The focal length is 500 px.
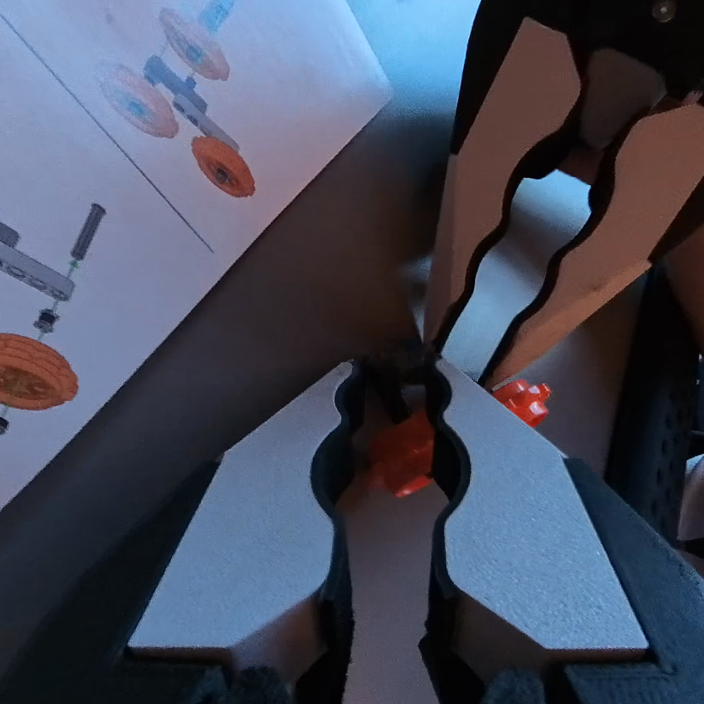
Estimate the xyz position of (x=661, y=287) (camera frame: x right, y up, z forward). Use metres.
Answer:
(0.232, 0.045, 0.360)

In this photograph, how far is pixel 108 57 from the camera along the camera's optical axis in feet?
0.39

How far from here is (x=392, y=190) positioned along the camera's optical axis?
179 millimetres

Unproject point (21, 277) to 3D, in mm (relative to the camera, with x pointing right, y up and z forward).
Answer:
(-57, 12, 98)

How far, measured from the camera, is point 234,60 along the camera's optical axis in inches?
5.53

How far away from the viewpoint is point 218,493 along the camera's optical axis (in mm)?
88

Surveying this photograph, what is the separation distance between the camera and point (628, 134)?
145mm

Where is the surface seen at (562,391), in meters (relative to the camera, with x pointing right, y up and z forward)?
(0.112, -0.023, 0.254)

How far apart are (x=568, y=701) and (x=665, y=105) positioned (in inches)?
6.82

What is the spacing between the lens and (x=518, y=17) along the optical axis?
0.498ft

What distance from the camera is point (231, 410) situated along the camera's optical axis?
0.414 ft

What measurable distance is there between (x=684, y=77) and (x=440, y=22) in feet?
0.34

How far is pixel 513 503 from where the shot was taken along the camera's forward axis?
0.263ft

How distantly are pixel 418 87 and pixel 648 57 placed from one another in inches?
3.05

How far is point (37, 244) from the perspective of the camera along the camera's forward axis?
10.0cm
